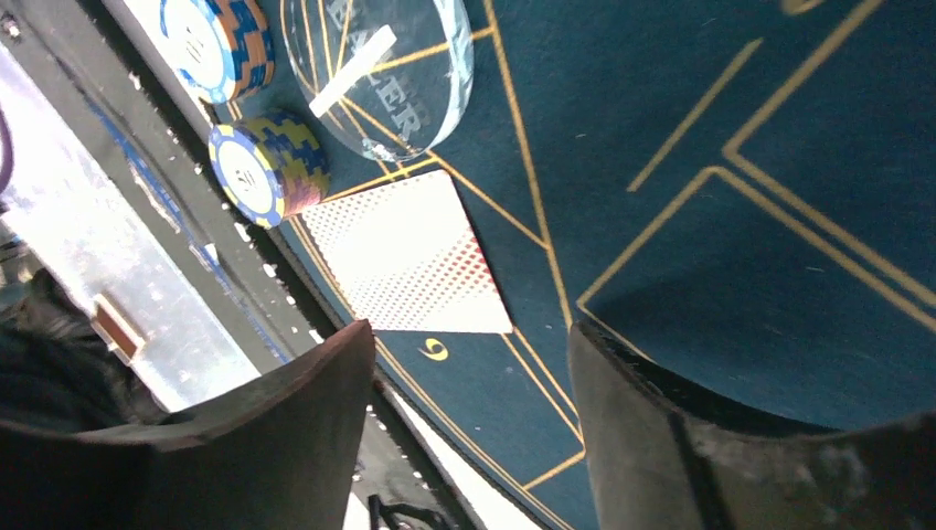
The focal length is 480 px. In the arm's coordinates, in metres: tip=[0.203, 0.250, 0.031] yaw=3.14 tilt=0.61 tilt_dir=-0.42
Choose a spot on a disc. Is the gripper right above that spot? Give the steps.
Disc: pixel (215, 30)
Spot straight below the gripper: (505, 291)
Offset right in the image ≈ -0.099 m
Offset up in the image ≈ 0.077 m
Image right, in the arm's axes = (cos(yaw), sin(yaw)) = (cos(3.14), sin(3.14)) = (-1.000, 0.002)
Image up, in the arm's axes = (-sin(yaw), cos(yaw)) = (-0.002, -1.000)
Move = offset right × image right + offset up × image up = -0.099 × (-1.000, 0.002) + 0.077 × (-0.002, -1.000) = (0.099, -0.077) m
Goal = tip + move = (0.203, 0.250) + (0.099, -0.077) = (0.302, 0.173) m
Length of the move = √(0.099² + (-0.077)²) = 0.125 m
Lined up (within 0.02 m)? 0.125 ≥ 0.02, so no
